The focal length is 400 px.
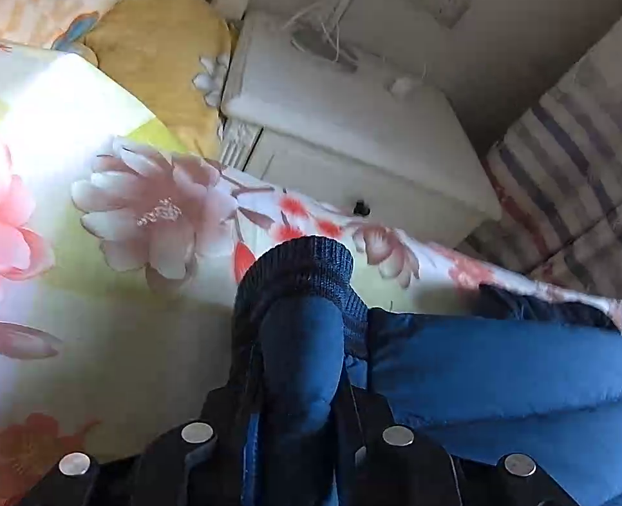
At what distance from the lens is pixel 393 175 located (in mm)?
596

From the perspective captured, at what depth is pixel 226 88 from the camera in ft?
1.652

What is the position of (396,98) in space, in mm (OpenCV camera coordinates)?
(164, -292, 707)

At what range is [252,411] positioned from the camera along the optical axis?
8.5 cm

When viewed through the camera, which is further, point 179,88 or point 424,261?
point 179,88

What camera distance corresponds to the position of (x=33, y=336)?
108 mm

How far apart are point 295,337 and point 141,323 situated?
6.3 cm

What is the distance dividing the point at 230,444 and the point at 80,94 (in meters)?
0.162

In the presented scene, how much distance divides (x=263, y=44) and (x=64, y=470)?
67.6cm

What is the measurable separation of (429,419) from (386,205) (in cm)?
53.2

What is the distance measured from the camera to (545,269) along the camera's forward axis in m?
0.694

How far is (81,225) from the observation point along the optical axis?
0.138 m

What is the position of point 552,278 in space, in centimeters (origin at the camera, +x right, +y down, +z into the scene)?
(47.1, 4.5, 67.3)

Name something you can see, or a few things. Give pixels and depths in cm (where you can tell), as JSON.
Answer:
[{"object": "blue puffer jacket", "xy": [536, 403]}, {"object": "yellow pillow", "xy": [162, 55], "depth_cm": 47.3}, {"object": "white nightstand", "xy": [342, 145], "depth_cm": 55.1}, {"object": "ribbed cuff", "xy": [304, 264], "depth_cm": 11.8}]

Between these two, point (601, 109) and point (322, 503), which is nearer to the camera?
point (322, 503)

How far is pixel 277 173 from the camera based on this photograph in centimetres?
58.2

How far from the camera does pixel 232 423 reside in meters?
0.081

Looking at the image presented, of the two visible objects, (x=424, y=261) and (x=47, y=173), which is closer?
(x=47, y=173)
